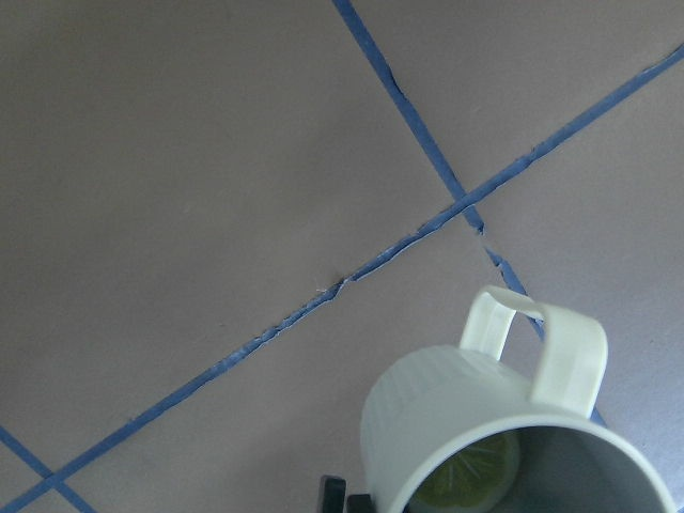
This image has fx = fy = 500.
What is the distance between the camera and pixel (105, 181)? 34.3 centimetres
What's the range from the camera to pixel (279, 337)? 38.8 centimetres
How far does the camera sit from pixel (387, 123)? 35.4 centimetres
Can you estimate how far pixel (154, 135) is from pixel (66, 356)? 17.9 centimetres
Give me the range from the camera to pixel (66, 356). 37.3 centimetres
